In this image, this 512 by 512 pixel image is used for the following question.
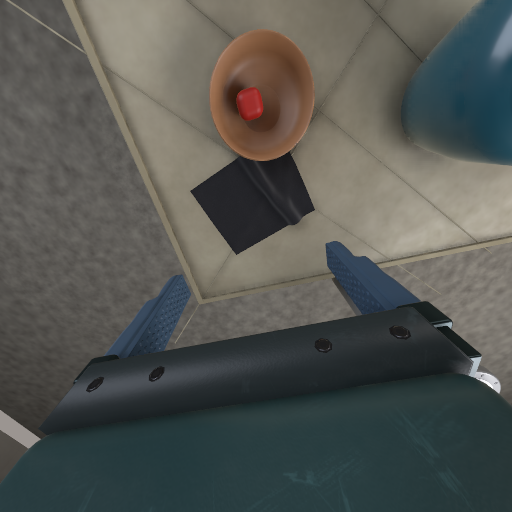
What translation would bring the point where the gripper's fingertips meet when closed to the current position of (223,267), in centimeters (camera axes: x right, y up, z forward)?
(-7.8, -1.7, 32.1)

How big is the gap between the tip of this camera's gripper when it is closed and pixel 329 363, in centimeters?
10.6

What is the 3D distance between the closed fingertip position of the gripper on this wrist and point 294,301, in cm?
133.1

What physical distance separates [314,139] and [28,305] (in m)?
2.110

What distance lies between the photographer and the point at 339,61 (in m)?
0.316

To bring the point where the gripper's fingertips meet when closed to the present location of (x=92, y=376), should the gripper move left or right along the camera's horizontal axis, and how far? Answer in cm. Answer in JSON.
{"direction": "left", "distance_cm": 5.3}

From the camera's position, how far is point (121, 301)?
1397 mm

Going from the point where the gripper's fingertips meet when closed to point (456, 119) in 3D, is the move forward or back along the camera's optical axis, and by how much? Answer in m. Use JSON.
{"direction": "forward", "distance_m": 0.083}

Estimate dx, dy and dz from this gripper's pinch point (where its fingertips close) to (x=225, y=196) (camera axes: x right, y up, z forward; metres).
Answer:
(-0.062, 0.134, 0.250)

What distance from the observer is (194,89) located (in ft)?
1.080

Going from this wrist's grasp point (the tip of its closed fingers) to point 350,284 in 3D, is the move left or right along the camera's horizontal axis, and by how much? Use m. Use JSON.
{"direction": "right", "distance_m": 0.055}

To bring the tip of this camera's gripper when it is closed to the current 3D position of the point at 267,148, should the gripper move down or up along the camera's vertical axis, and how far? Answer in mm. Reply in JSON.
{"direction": "up", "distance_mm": 204}

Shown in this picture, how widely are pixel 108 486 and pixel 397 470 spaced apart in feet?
0.173

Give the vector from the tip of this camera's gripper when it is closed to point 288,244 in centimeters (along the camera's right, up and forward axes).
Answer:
(7.6, 3.7, 29.8)

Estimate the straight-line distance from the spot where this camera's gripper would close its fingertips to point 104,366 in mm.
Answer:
103

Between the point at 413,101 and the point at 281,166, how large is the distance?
0.217m

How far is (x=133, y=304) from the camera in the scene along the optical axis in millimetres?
1410

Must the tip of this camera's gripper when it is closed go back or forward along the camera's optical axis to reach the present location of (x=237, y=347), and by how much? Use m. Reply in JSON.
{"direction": "back", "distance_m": 0.091}

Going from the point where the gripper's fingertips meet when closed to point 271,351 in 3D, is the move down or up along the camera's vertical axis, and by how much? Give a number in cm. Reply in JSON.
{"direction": "down", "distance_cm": 1.7}

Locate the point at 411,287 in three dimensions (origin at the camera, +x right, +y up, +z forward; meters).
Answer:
(1.094, -0.222, 1.373)
